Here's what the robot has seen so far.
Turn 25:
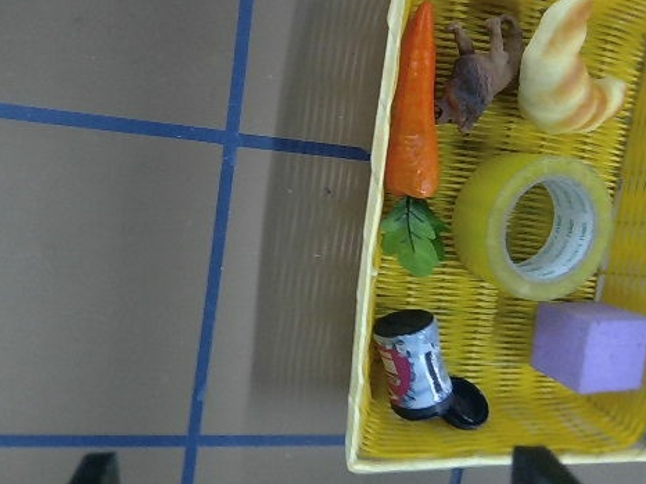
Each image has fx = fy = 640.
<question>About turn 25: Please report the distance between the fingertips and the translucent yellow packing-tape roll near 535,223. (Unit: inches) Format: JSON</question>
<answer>{"answer_in": 17.5}</answer>
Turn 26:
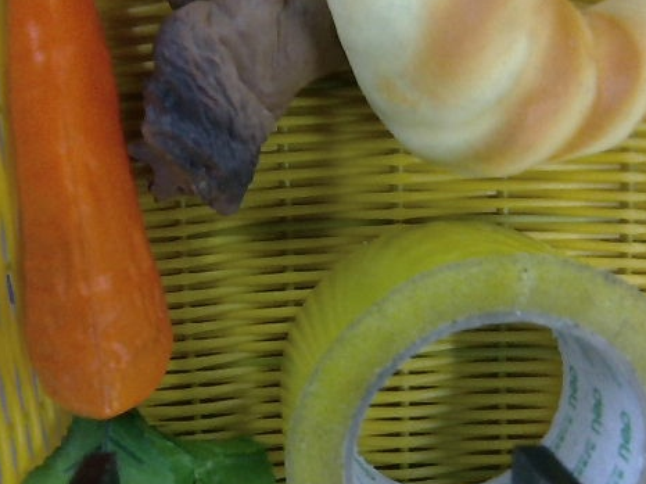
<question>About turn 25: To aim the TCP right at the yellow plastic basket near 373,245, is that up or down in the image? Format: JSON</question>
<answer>{"answer": "up"}</answer>
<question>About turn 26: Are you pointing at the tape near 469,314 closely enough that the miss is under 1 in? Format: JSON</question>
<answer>{"answer": false}</answer>
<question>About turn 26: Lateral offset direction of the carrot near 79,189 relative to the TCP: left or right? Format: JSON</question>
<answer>{"answer": "left"}</answer>
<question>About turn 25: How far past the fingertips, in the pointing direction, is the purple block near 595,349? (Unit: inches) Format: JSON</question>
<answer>{"answer_in": 13.0}</answer>
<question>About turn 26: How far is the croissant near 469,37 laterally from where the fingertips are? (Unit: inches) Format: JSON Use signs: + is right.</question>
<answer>{"right_in": 1.3}</answer>
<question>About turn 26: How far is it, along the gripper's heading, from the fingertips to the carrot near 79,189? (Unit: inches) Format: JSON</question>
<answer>{"answer_in": 0.7}</answer>
